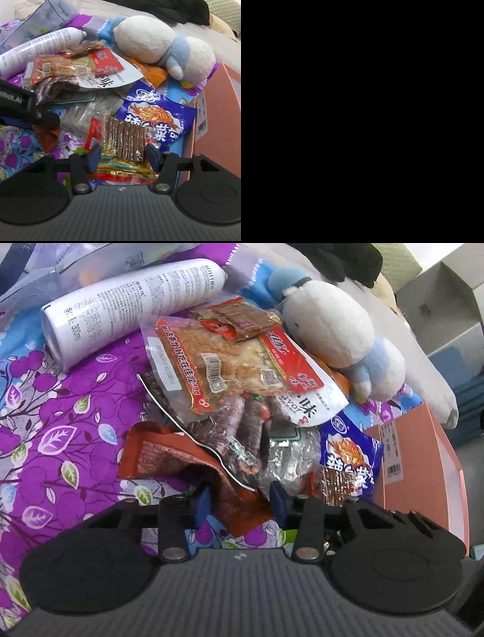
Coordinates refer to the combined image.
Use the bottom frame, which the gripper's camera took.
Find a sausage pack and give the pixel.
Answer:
[242, 428]

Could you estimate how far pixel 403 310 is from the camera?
56.76 inches

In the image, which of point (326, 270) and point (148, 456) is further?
point (326, 270)

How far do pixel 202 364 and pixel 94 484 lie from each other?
117 millimetres

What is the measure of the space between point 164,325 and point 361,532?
7.72 inches

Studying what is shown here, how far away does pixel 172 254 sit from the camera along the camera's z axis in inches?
6.62

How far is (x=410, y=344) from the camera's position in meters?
0.612

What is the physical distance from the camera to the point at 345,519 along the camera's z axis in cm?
8.2

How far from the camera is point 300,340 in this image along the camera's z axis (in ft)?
0.905

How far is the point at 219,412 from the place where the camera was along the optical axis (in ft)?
0.529

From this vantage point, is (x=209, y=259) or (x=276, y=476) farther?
(x=209, y=259)

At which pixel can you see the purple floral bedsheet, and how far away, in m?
[51, 412], 0.120 m

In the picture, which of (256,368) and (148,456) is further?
(256,368)

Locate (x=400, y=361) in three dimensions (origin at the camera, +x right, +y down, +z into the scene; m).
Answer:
(0.250, -0.114, 0.281)

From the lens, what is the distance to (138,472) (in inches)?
5.50

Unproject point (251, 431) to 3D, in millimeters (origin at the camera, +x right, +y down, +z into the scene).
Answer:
(6, -1, 164)

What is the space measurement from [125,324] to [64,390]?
0.240ft

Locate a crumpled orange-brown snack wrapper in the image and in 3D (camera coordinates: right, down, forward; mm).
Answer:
(169, 455), at (-44, 13, 132)

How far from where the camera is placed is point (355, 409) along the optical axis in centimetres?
32.5

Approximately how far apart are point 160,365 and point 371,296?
2.645ft
